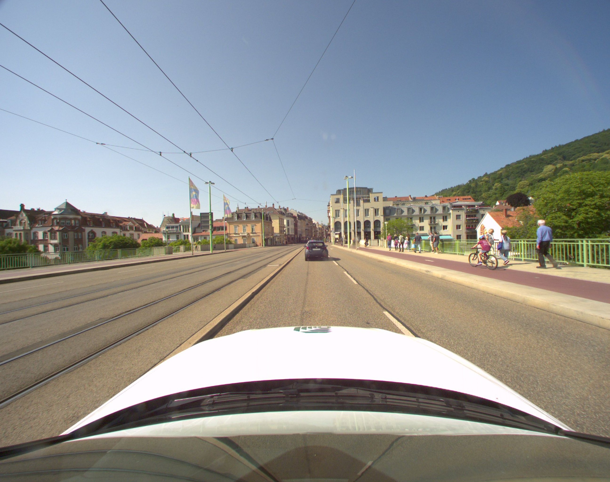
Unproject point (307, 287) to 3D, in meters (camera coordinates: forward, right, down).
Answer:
(7.42, -0.06, 1.53)

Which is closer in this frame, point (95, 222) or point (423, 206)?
point (423, 206)

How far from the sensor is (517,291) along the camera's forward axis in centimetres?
557

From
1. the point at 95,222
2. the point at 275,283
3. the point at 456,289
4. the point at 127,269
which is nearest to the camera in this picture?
the point at 456,289

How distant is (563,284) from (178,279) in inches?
479

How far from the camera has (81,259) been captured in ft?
65.0

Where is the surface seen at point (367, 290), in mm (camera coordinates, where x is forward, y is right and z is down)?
(6747, 1710, 1489)

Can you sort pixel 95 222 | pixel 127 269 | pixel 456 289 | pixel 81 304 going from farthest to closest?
pixel 95 222
pixel 127 269
pixel 456 289
pixel 81 304

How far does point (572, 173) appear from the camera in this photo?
2811 cm

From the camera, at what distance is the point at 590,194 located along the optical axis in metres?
26.8

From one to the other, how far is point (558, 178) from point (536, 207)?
316 inches

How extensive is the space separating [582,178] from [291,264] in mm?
37272

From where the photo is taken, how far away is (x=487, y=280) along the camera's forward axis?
6.90 metres

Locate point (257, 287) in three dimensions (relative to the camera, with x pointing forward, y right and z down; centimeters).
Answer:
(689, -156, 144)

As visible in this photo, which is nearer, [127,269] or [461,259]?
[461,259]

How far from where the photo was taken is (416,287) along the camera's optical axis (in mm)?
7099

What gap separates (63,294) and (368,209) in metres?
65.9

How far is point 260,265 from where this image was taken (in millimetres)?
13792

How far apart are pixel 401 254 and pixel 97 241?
287 feet

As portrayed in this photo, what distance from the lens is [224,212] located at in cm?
4035

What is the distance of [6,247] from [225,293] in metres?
46.7

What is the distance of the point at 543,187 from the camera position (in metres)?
33.4

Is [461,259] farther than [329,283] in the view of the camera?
Yes
